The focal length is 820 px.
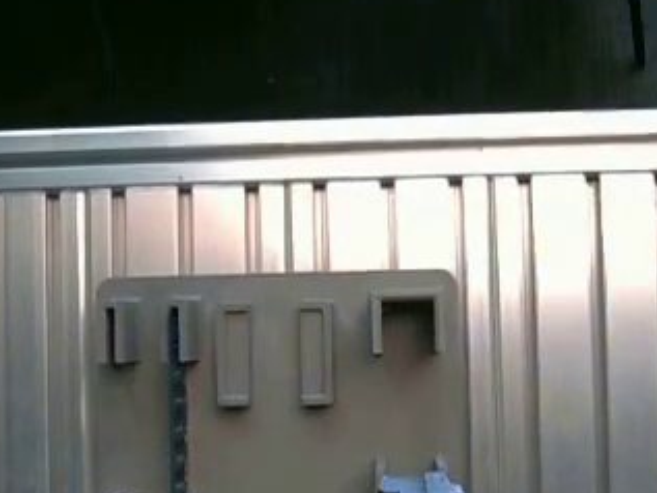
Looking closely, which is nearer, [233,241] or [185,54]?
[233,241]

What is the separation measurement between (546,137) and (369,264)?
0.411 ft

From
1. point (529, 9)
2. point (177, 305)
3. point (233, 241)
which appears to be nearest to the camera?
point (177, 305)

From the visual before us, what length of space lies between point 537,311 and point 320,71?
89.8cm

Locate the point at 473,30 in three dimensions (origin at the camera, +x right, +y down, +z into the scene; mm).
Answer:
(225, -332, 1278)

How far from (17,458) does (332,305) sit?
0.676 feet

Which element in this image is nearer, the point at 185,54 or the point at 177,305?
the point at 177,305

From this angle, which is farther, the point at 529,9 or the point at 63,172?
the point at 529,9

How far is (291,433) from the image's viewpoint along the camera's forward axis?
45.8 centimetres

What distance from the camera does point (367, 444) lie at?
0.454 metres

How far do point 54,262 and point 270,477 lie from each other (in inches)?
7.00

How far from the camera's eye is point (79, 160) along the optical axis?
0.493 m

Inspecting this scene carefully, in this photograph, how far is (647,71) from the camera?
4.076 feet

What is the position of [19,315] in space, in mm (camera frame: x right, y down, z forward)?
(-180, 41, 488)

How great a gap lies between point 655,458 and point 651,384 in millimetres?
43

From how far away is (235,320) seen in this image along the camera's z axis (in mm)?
461

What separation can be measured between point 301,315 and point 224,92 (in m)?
0.907

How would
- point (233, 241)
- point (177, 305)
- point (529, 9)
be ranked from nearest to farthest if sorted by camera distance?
point (177, 305) → point (233, 241) → point (529, 9)

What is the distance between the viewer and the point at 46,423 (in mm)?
481

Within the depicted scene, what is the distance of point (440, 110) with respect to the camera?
127.2 cm

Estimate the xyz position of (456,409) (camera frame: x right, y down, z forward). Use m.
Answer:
(0.073, 0.092, 0.457)

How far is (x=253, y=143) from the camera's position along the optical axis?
0.484 meters

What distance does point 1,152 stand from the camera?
0.496m
